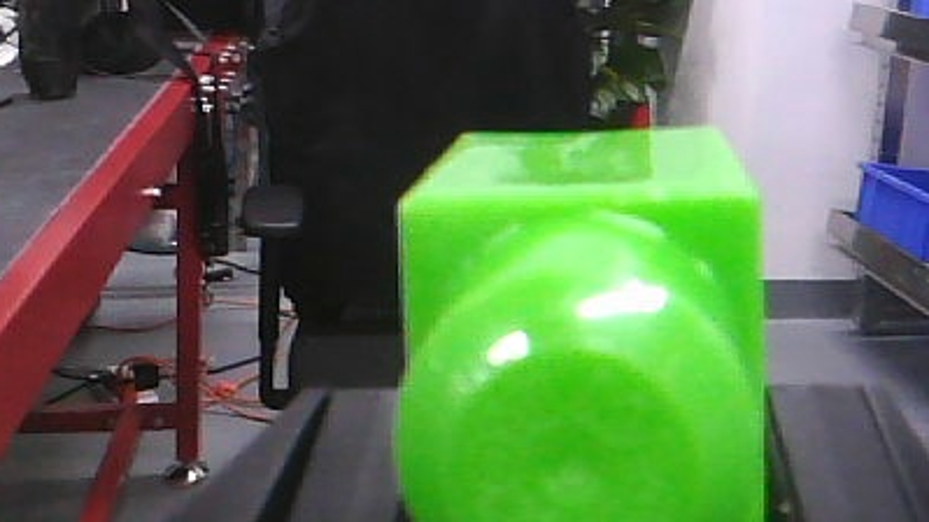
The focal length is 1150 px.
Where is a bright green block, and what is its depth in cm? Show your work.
Position in the image: (583, 399)
Endpoints: (396, 436), (767, 436)
Apparent size = 767 - 396 = 371 px
True size ≈ 2.9 cm
Depth = focal length * true size / apparent size = 1150 * 2.9 / 371 = 9.0 cm
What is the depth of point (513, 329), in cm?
8.4
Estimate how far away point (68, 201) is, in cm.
115.9
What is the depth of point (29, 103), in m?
1.566
